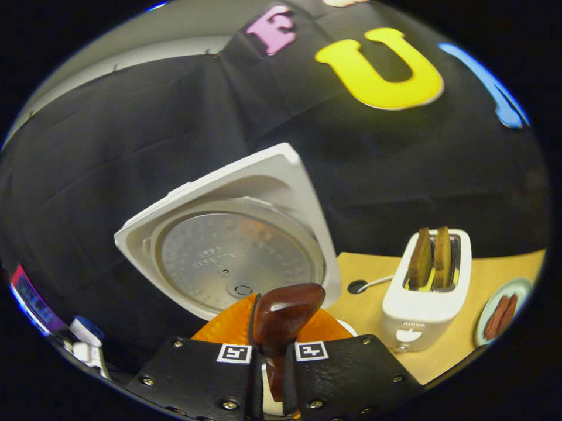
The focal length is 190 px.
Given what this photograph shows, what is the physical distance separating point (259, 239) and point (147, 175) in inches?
28.05

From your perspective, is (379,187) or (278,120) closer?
(379,187)

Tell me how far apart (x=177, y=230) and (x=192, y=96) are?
0.770 metres

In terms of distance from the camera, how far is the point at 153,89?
0.529 metres

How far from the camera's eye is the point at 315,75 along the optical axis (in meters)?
0.391

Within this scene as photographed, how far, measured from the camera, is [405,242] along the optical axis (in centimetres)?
42.7

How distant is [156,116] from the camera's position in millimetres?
583

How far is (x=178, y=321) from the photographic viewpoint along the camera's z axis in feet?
2.254

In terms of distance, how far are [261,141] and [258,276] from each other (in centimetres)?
54.8

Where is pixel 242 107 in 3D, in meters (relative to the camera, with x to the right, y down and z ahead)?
(-0.131, -0.412, 0.562)

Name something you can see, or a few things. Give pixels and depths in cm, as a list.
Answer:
- wooden spoon [281,316]: 7.3 cm

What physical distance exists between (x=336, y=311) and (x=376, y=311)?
0.103 m

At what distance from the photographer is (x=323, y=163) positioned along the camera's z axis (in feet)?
1.678

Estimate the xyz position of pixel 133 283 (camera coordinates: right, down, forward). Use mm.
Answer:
(-628, 359, 564)

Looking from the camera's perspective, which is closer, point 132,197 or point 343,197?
point 343,197

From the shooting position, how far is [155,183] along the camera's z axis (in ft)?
2.080

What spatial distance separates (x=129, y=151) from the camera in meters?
0.542
